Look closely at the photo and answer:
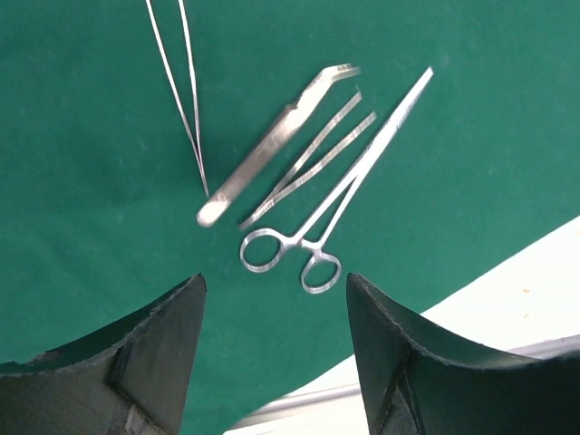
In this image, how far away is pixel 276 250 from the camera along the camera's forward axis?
0.748 ft

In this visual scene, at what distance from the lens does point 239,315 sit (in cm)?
24.7

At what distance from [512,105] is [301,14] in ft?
0.489

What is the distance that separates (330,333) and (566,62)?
244 mm

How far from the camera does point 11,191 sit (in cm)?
16.9

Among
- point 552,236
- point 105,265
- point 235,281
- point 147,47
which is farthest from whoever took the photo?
point 552,236

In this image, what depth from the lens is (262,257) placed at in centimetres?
22.7

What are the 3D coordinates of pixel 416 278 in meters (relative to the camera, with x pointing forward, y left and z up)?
(0.278, -0.095, -0.046)

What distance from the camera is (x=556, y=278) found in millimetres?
335

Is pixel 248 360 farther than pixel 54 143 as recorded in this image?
Yes

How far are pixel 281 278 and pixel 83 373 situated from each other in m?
0.182

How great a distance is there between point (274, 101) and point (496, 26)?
13.2cm

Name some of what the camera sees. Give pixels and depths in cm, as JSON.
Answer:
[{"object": "green cloth", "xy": [91, 136], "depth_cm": 16.7}, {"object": "steel instruments", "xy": [306, 176], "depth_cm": 20.8}]

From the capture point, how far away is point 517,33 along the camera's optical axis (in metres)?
0.200

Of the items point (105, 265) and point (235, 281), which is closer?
point (105, 265)

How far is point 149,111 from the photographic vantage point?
6.62 inches

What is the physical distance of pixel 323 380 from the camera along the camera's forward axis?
1.029ft

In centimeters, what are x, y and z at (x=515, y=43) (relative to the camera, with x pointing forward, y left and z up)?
(20.2, -12.7, 10.3)
